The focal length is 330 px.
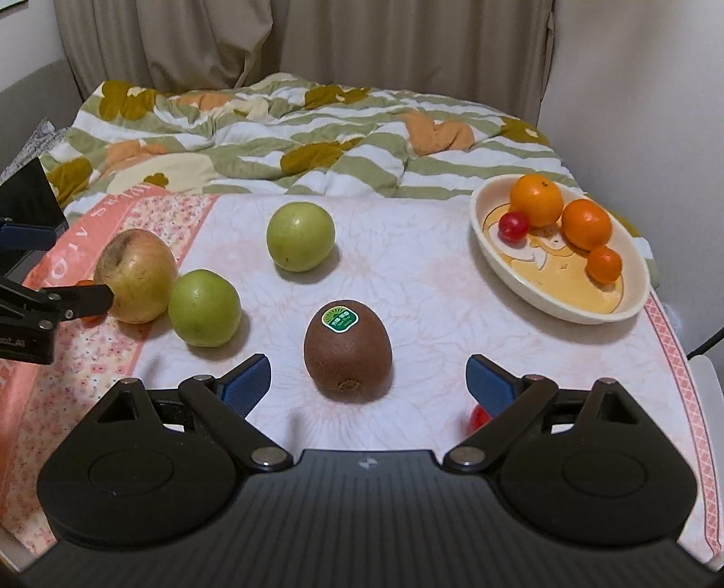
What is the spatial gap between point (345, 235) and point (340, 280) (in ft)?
0.17

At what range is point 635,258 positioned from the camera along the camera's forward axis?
27.0cm

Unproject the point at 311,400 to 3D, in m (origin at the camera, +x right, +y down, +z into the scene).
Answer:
(-0.034, 0.076, 0.200)

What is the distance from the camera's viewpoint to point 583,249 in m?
0.31

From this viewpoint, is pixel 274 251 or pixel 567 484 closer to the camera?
pixel 567 484

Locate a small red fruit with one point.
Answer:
(477, 417)

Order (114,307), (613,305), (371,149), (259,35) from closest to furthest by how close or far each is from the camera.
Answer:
(114,307) < (613,305) < (371,149) < (259,35)

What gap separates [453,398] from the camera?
20.5 centimetres

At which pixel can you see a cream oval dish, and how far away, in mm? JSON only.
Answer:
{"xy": [543, 296], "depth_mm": 221}

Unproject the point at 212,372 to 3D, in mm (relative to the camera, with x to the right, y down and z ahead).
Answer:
(-104, 64, 206)

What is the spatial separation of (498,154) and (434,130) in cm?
18.3

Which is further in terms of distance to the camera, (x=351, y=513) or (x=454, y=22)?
(x=454, y=22)

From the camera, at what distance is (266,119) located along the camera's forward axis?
91.9cm

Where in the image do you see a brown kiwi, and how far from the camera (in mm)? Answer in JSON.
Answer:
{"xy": [347, 349], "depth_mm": 184}

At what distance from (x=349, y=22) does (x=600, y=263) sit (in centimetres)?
129.6

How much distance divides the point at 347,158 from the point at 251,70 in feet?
2.74

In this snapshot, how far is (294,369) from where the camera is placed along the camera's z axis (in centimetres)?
21.4

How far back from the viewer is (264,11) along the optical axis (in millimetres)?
894

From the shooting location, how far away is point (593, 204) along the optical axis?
29.0cm

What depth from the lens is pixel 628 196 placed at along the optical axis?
718mm
